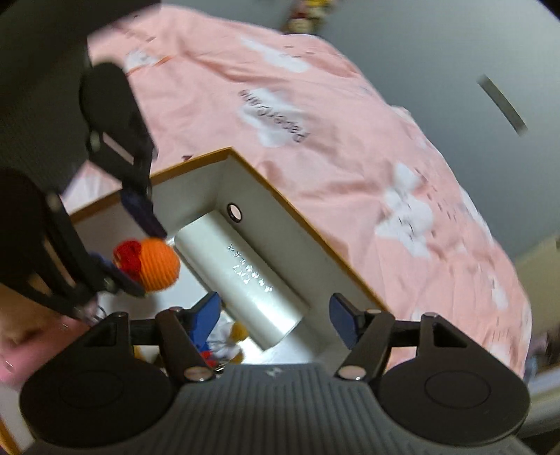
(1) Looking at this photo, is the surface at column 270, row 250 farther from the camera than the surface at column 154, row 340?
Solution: yes
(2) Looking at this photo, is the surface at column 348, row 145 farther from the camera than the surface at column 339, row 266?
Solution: yes
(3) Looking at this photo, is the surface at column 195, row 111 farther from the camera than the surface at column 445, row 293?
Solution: no
